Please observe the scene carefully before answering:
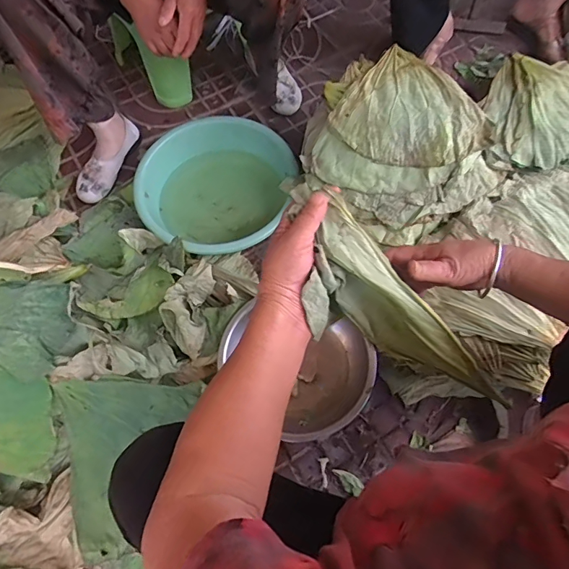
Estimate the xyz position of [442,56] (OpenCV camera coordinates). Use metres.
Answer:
(0.425, -0.611, 1.172)

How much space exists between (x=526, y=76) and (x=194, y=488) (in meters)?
1.086

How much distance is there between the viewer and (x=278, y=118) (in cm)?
110.4

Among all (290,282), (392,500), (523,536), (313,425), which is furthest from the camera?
(313,425)

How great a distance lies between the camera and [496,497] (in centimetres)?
26.0

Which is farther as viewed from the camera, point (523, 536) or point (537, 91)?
point (537, 91)

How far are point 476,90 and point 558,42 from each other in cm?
21.0

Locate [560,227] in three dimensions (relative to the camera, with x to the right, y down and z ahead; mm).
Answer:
(498, -102, 787)

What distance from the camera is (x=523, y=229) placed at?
786mm

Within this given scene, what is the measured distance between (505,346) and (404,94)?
0.478 metres

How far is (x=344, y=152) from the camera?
2.628ft

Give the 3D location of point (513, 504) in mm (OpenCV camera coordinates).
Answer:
(129, 124, 246)

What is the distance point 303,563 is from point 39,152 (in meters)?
1.140

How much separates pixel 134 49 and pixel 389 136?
2.493 feet

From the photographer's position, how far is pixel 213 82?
1.176 metres

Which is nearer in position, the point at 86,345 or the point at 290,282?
the point at 290,282

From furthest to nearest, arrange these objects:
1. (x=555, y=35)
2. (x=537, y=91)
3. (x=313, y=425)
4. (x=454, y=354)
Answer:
(x=555, y=35) → (x=537, y=91) → (x=313, y=425) → (x=454, y=354)

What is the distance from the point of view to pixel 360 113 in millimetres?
793

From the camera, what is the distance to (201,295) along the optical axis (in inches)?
34.78

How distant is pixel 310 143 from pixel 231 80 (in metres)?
0.446

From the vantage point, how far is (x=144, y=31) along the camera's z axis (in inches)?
31.67

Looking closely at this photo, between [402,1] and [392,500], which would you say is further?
[402,1]

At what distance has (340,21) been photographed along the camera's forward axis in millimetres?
1265
